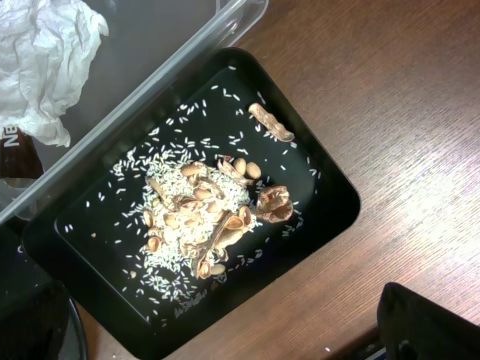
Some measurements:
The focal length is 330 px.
Question: Figure out if the end effector must move up or down in its own image frame to point at the tissue located at (11, 46).
Answer: up

Question: How far is the tissue located at (11, 46) in front of your fingers, counting only the direction they point, in centimeters?
Answer: 18.5

Question: The tissue located at (11, 46) sits on which side of the fingers, left or right?
Answer: left

